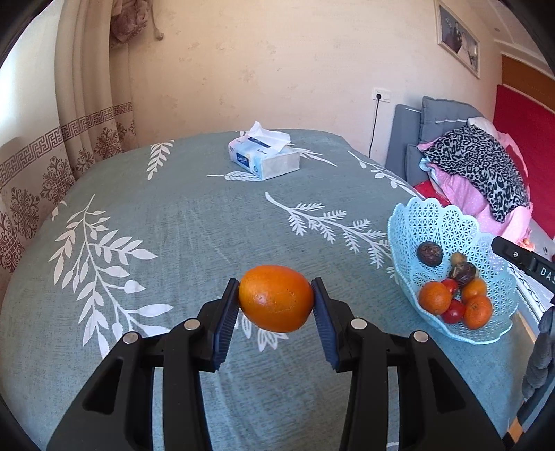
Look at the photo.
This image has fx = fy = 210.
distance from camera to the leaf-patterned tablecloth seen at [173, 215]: 29 cm
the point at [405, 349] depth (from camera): 6 cm
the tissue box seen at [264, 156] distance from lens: 35 cm
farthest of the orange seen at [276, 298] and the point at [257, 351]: the point at [257, 351]
